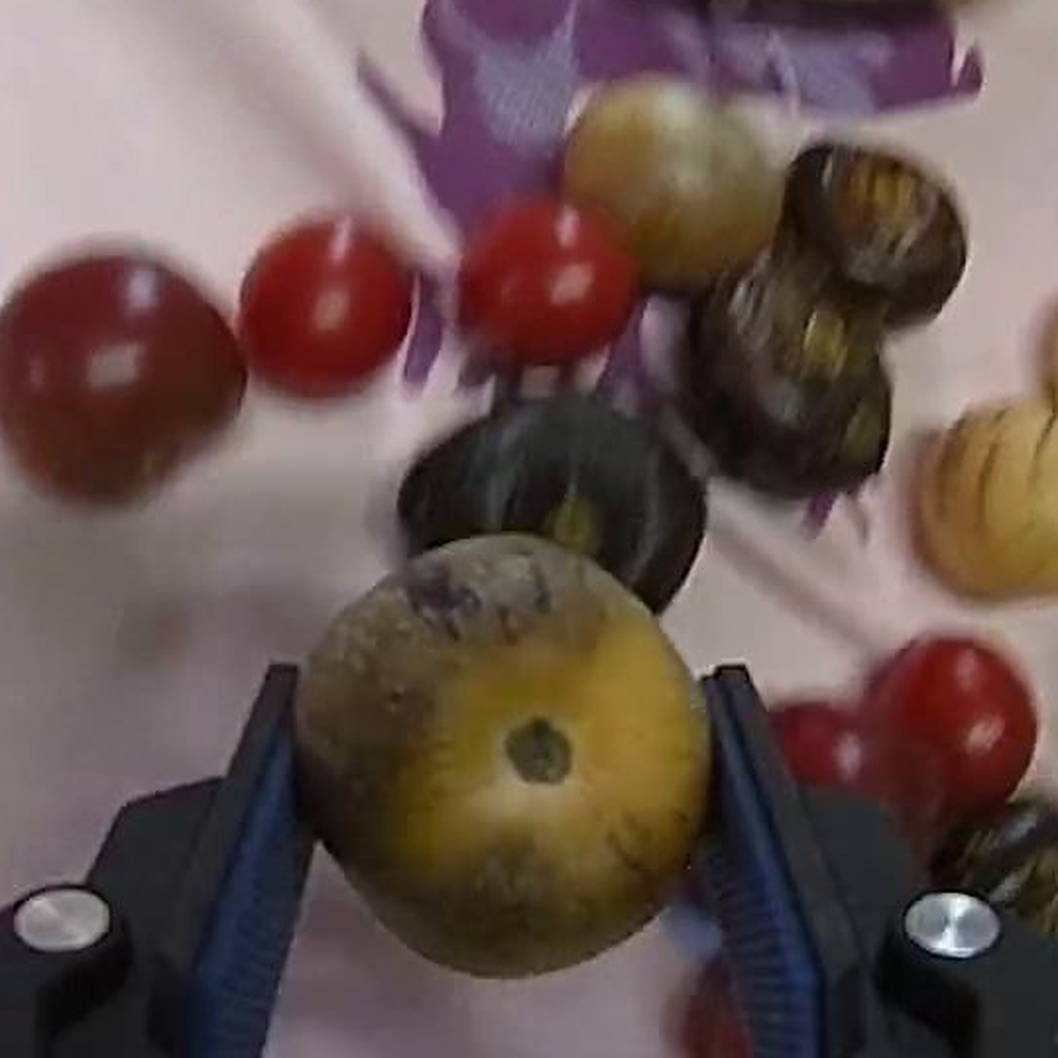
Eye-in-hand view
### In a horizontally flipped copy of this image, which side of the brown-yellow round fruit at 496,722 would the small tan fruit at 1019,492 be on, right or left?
left

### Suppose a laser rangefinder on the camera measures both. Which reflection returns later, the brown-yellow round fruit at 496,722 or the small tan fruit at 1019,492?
the small tan fruit

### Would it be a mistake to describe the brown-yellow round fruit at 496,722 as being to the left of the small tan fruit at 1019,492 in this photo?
no

